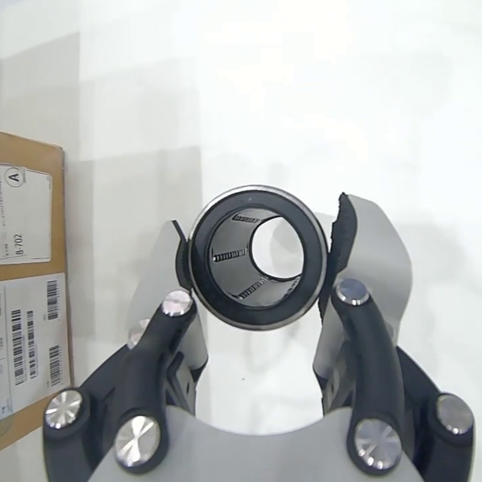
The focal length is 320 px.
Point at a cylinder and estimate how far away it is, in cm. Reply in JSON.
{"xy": [224, 283], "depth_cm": 11.9}
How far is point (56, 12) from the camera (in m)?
0.292
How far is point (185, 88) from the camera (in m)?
0.244
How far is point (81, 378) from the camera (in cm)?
26.9
